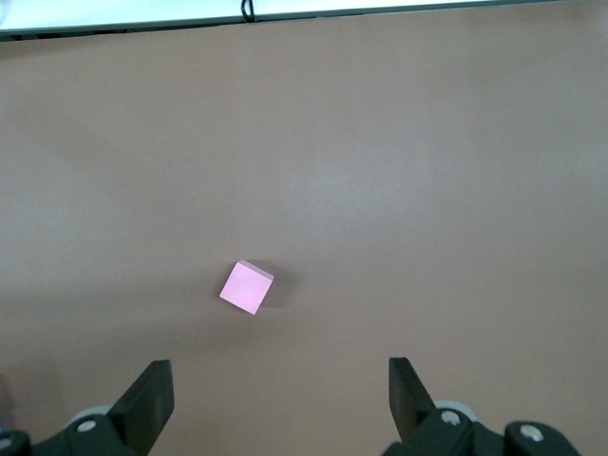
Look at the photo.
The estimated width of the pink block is 60mm.
